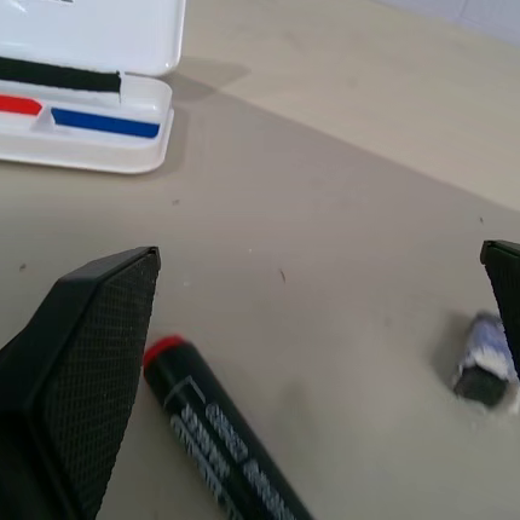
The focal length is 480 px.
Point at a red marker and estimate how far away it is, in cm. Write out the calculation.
Pixel: (220, 440)
Edges: (192, 459), (246, 422)
Span in the image = sqrt((246 - 192)^2 + (459 - 422)^2) = 65 px
Physical span ≈ 1.8 cm
Distance from the camera = focal length * physical span / span in the image = 480 * 1.8 / 65 = 13.3 cm
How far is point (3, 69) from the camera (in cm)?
24.8
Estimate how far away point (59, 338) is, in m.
0.063
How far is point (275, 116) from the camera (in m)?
0.328
